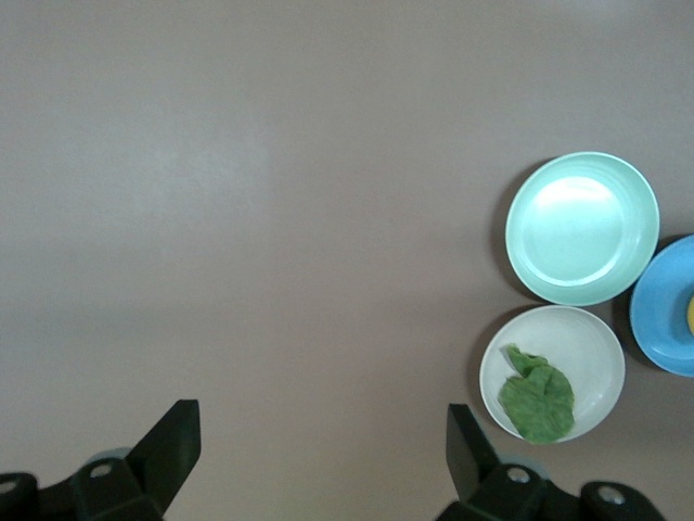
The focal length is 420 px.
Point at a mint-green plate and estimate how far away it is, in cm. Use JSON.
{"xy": [583, 217], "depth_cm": 55.3}
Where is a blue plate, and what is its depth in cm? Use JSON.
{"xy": [664, 292], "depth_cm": 56.6}
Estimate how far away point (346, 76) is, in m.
0.53
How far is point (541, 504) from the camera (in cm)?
9.7
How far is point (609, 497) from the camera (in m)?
0.09
